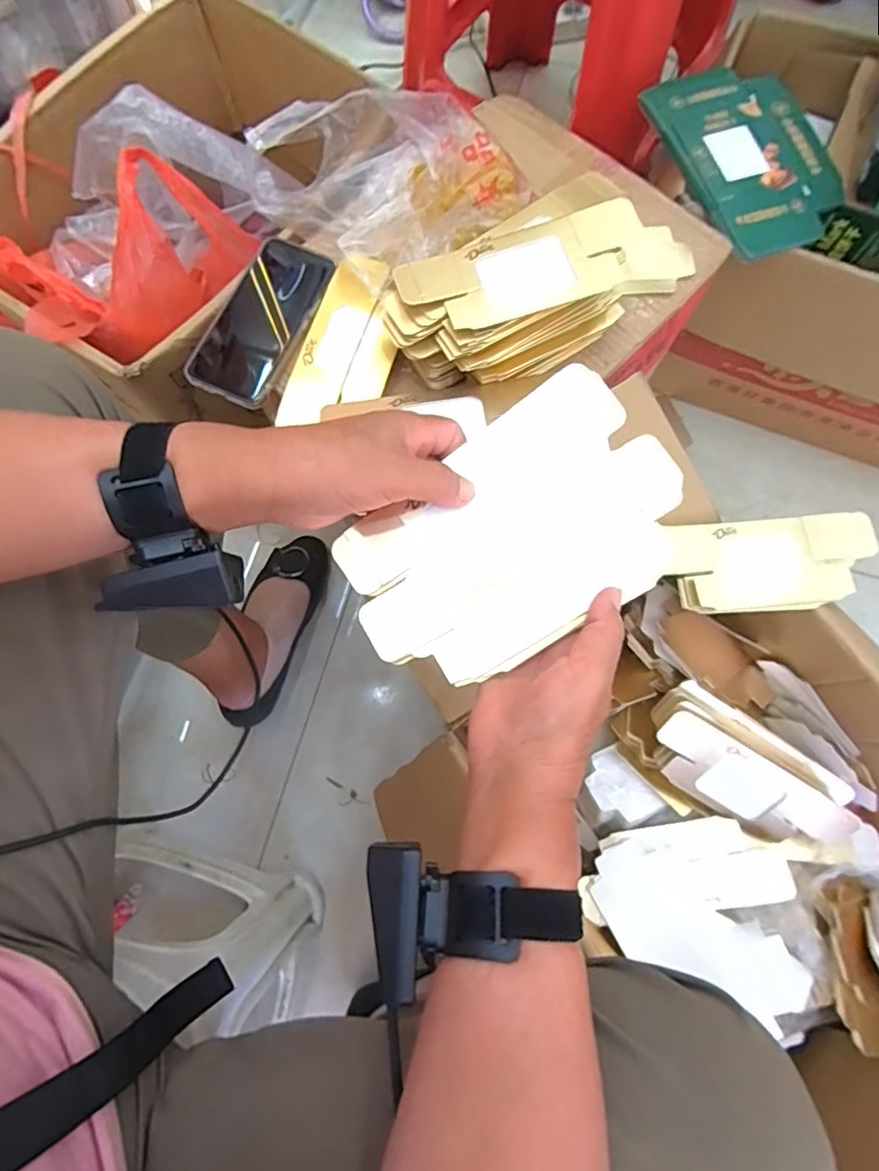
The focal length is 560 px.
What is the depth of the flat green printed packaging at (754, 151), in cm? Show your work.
Opposite edges: (702, 72), (801, 248)
True span ~ 20.6 cm
Span in pixels = sqrt((801 - 702)**2 + (248 - 72)**2) = 202 px
Distance = focal length * true span / span in pixels = 560 * 20.6 / 202 = 57.1 cm
